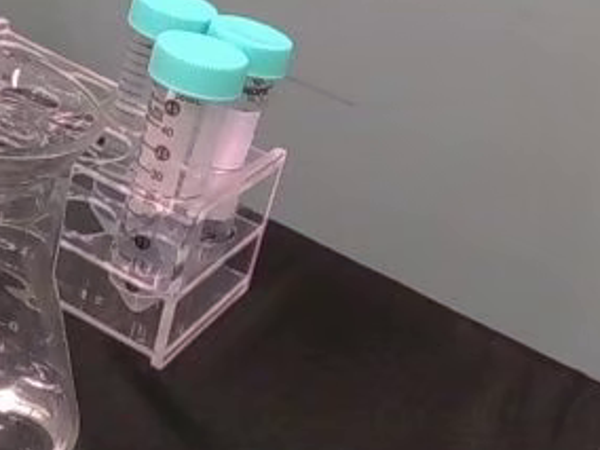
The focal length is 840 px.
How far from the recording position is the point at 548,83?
2.093 ft

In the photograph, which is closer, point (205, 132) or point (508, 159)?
point (205, 132)

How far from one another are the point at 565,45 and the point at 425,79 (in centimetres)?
11.6

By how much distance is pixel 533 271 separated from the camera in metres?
0.70

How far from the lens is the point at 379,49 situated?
2.247ft

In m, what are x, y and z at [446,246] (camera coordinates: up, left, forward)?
(-0.018, -0.130, 0.728)

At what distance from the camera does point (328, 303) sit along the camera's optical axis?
401mm

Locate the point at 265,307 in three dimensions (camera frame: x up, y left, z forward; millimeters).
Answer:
(-37, 15, 386)

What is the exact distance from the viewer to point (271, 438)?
0.33m

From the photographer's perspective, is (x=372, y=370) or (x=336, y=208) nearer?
(x=372, y=370)

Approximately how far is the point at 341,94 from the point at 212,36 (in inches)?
15.92

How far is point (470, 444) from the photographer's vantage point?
35.2 centimetres

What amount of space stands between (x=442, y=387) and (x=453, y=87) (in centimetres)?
35.5

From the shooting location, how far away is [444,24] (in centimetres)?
65.4

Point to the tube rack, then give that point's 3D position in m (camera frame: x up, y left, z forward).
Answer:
(94,231), at (-0.002, 0.083, 0.344)

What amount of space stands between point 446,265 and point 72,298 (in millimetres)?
445

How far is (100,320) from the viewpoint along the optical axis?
348 mm

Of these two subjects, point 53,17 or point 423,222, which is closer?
point 423,222
